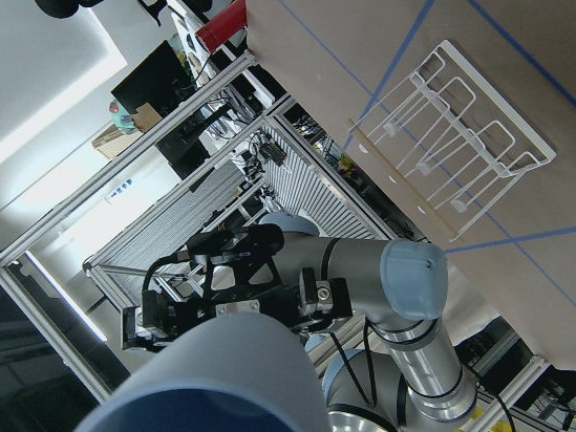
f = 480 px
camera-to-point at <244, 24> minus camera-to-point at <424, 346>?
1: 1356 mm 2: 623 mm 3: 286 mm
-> 2
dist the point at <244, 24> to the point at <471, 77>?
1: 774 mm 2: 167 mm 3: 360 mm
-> 1
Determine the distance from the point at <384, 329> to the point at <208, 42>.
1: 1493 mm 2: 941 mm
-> 2
